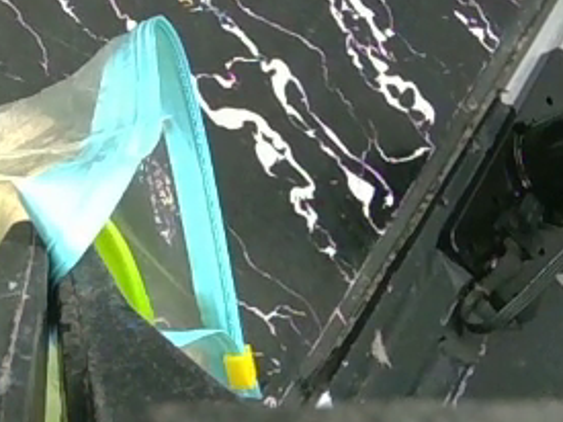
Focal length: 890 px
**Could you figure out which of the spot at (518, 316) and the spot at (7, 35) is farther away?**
spot at (518, 316)

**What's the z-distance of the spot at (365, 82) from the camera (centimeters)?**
53.7

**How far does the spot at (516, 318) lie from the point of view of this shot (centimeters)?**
54.5

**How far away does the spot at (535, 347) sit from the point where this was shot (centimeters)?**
55.5

